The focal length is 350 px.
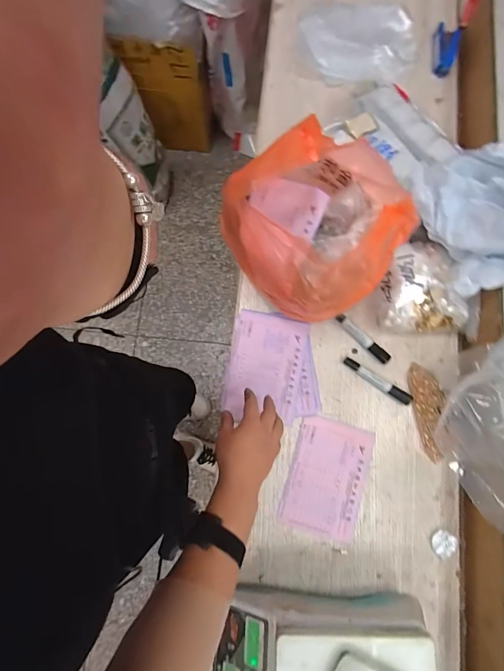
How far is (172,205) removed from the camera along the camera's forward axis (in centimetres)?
149.4

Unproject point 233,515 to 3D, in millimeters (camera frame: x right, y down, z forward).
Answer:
(-22, 215, 412)

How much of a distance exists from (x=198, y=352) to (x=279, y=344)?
2.664 ft

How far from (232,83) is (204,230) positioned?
53.3 cm

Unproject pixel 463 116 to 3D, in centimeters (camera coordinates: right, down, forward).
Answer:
(45.5, -47.2, 74.2)

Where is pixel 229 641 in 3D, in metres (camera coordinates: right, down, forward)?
(-0.033, 0.451, 0.509)

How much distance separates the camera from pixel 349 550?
0.59m

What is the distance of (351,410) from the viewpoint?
2.058 feet

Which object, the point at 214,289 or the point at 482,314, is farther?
the point at 214,289

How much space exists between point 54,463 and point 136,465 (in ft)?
0.39

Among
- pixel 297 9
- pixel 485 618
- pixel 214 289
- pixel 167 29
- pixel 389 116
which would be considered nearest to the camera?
pixel 485 618

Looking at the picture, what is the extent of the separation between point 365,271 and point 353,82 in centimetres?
53.1

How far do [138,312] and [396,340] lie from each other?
106.1cm

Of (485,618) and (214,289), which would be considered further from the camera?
(214,289)

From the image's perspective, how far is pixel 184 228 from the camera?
4.879 feet

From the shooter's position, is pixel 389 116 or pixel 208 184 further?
pixel 208 184

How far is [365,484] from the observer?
0.60 meters

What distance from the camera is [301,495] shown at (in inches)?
23.54

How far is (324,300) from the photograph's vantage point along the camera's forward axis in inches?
20.80

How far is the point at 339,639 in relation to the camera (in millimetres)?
457

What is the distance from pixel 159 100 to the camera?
4.267 ft

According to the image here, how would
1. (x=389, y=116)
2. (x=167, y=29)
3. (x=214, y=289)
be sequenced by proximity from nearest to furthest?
(x=389, y=116)
(x=167, y=29)
(x=214, y=289)

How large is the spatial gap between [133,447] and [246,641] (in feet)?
1.07
